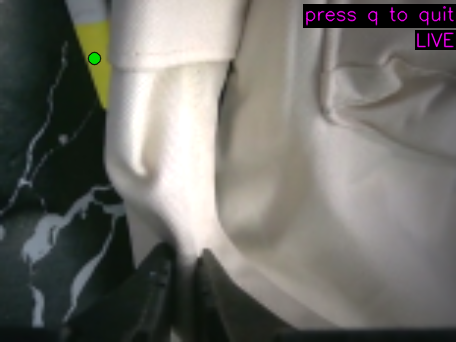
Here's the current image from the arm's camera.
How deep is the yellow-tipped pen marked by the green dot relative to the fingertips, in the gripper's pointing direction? That'd be 1.7 inches.
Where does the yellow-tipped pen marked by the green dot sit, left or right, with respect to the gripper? Left, as far as I can tell.
